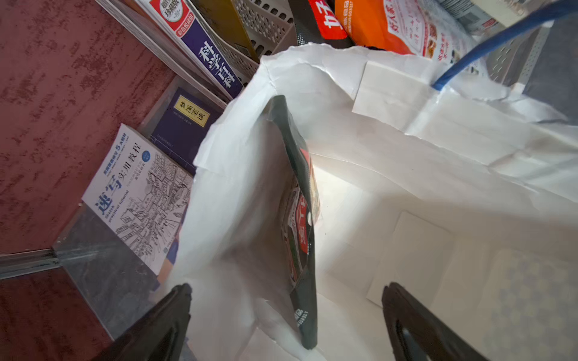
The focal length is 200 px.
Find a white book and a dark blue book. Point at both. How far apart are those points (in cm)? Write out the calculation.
White book: pixel (137, 193), depth ~ 43.2 cm
Dark blue book: pixel (181, 129), depth ~ 43.8 cm
Difference in the image plane ~ 15.7 cm
Depth difference = 43.8 - 43.2 = 0.6 cm
Distance = sqrt(difference in the image plane**2 + depth difference**2) = sqrt(15.7**2 + 0.6**2) = 15.7 cm
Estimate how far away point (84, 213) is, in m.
0.47
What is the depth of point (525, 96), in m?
0.10
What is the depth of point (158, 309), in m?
0.08
